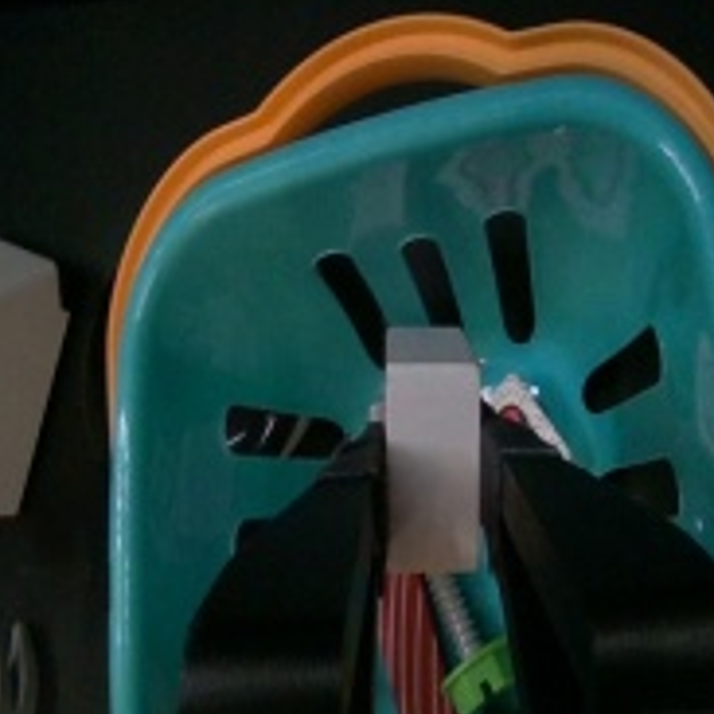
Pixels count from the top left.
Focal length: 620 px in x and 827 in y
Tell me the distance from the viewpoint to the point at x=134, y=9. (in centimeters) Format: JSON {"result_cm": 34.0}
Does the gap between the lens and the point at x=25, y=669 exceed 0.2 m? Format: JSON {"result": true}
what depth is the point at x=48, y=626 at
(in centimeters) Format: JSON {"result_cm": 32.8}
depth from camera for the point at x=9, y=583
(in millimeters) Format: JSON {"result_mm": 340}
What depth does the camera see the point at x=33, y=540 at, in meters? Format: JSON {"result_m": 0.338}
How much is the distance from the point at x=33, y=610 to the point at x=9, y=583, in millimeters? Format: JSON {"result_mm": 19}
